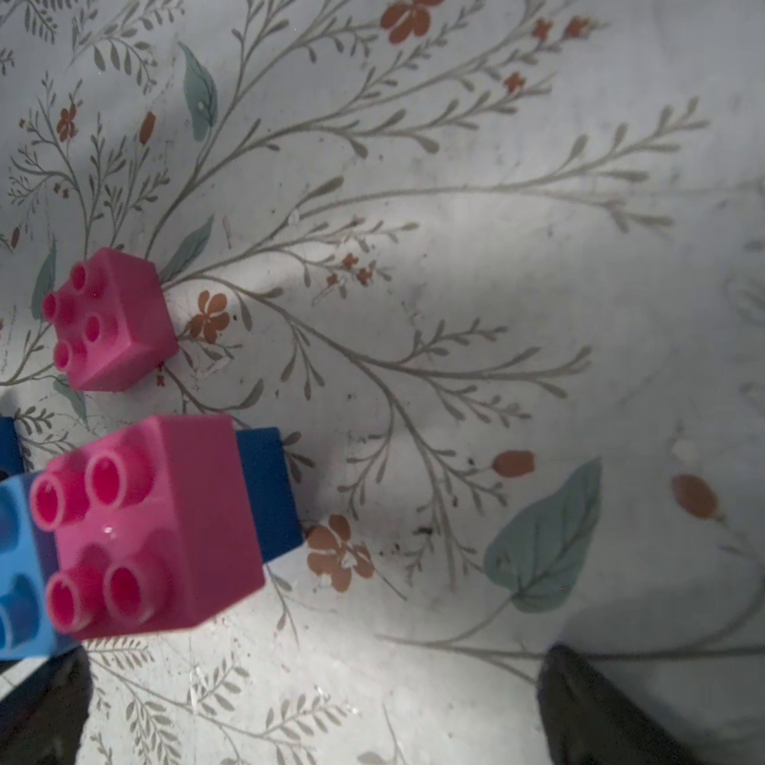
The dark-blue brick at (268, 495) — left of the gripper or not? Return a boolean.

true

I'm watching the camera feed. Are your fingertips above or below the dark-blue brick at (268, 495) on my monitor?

below

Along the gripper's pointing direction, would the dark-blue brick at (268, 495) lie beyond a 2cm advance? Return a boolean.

true

